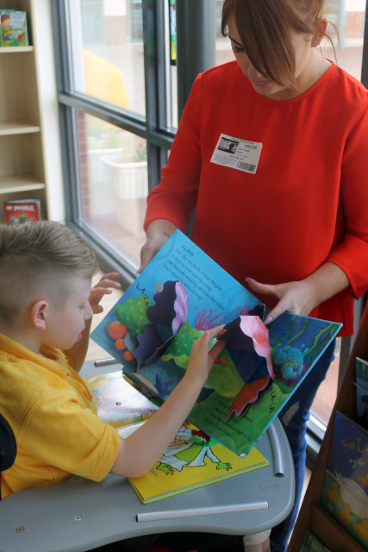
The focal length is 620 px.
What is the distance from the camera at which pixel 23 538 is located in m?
1.01

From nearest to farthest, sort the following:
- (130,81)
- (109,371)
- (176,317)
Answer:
(176,317) < (109,371) < (130,81)

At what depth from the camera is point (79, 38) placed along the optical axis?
162 inches

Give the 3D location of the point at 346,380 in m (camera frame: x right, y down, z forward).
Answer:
(0.34, 0.22, 1.30)

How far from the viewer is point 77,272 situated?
3.90 feet

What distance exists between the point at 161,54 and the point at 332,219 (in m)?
1.92

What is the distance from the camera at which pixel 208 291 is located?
1.25m

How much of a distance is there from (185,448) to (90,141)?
10.9 feet

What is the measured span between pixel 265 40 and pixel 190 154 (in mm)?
424

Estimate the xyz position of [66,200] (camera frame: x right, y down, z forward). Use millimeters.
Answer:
(-852, -548, 4500)

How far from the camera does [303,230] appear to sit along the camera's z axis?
1.32m

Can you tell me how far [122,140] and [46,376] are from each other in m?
2.77

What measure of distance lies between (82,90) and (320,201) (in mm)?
3260

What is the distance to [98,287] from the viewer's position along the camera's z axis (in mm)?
1439

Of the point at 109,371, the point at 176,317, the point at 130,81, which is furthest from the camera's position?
the point at 130,81

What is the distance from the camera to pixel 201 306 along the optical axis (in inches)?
49.3

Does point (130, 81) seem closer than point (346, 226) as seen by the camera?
No

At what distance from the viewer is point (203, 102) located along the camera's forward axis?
4.71ft

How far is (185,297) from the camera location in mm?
1253

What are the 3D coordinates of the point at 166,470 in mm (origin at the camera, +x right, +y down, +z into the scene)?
(-32, 364, 1159)

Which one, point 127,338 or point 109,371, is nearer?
point 127,338

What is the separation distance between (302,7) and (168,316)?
64 centimetres

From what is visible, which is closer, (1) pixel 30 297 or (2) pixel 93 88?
(1) pixel 30 297
